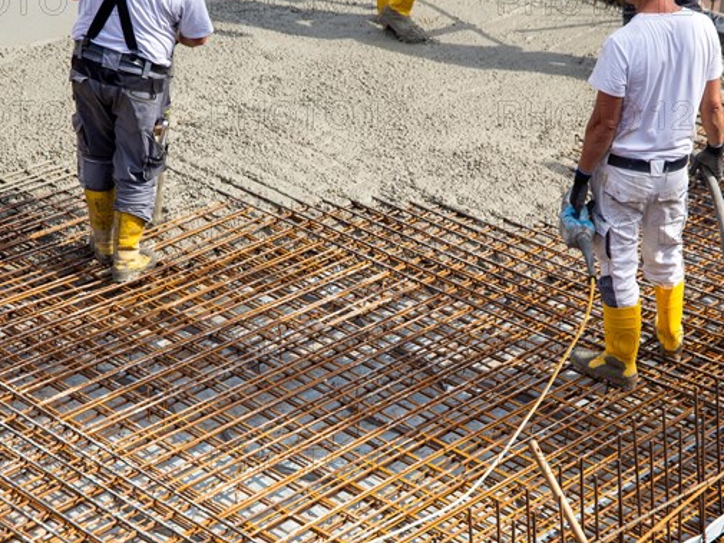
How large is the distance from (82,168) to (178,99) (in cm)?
189

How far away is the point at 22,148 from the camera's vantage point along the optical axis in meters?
8.01

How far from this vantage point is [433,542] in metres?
4.66

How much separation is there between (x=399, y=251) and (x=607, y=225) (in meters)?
1.50

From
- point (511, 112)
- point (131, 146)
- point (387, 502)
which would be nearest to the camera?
point (387, 502)

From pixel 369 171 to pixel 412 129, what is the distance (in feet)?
1.82

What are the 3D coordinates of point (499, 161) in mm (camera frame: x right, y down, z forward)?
(731, -586, 7989)

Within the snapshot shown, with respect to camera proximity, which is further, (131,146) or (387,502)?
(131,146)

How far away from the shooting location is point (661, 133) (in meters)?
5.60

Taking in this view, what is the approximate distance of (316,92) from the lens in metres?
8.62

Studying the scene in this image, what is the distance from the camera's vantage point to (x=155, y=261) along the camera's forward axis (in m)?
6.87

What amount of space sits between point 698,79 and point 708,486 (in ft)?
5.00

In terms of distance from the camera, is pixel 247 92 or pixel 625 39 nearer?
pixel 625 39

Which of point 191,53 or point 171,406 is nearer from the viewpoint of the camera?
point 171,406

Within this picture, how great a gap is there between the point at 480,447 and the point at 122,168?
2.07 metres

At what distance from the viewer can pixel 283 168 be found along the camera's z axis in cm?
784

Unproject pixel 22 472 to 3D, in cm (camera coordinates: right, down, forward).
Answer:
(-123, 73, 545)

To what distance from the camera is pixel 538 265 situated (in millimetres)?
6947

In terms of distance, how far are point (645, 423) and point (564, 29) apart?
4.56m

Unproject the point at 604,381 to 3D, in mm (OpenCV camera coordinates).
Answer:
(979, 446, 6082)

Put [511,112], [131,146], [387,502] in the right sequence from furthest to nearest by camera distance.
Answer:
[511,112] > [131,146] > [387,502]

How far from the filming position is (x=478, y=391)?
6.04 m

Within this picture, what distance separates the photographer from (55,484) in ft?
17.5
